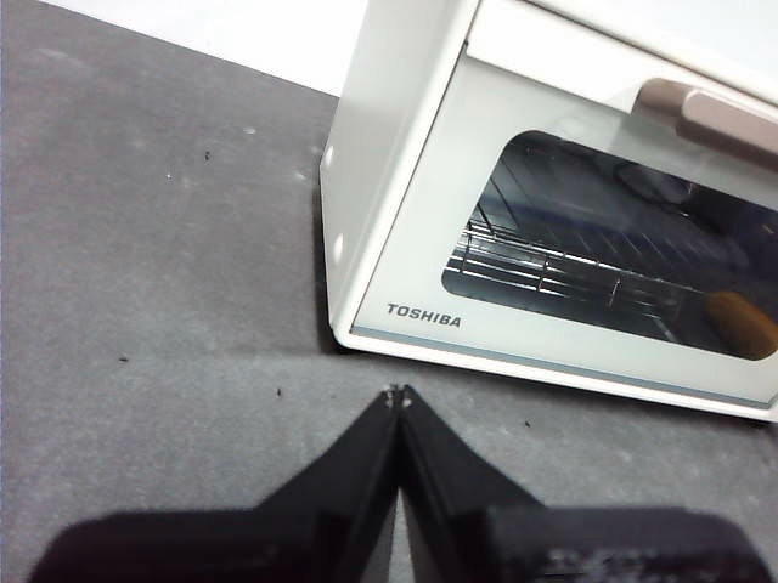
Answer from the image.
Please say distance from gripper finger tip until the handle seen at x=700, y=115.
About 163 millimeters.
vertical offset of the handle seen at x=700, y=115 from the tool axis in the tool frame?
Up by 61 millimeters.
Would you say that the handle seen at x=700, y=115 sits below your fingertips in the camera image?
No.
